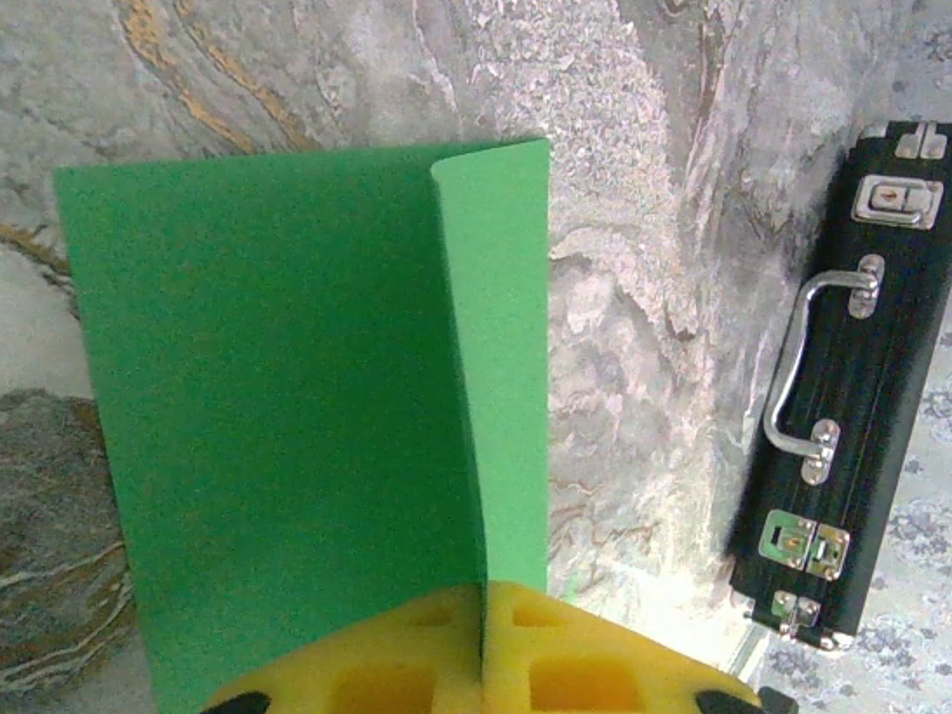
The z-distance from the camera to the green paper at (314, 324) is 8.3 centimeters.
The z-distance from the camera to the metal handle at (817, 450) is 36.5 centimeters.
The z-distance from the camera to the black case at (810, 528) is 36.7 centimeters.
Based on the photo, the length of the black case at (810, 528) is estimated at 29.0 centimeters.
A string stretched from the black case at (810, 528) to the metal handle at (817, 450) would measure 4.3 centimeters.
